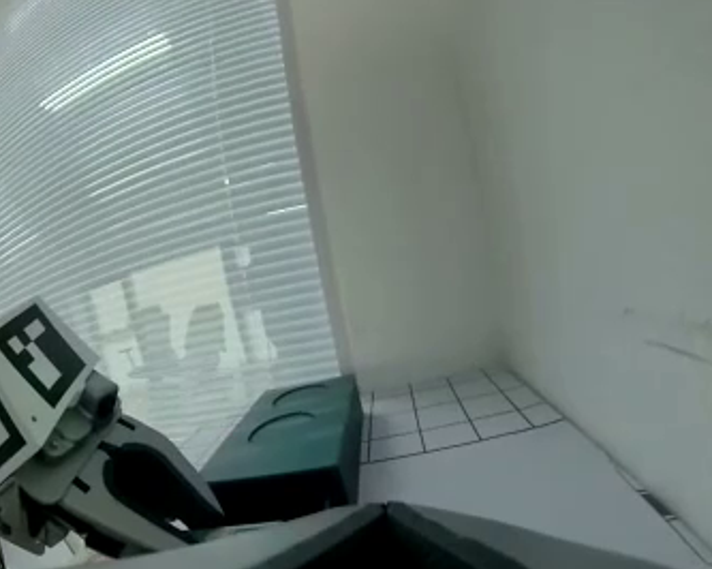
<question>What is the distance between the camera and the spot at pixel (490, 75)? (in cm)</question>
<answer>41.8 centimeters.</answer>
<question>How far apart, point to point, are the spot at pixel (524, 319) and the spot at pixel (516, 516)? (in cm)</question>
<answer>That's roughly 29.8 centimeters.</answer>
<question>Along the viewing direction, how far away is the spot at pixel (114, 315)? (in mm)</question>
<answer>About 623 millimeters from the camera.</answer>
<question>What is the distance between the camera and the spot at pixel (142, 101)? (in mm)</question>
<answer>That's 602 millimeters.</answer>
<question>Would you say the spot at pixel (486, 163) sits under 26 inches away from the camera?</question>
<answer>yes</answer>
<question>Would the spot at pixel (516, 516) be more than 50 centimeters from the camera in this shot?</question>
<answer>no</answer>
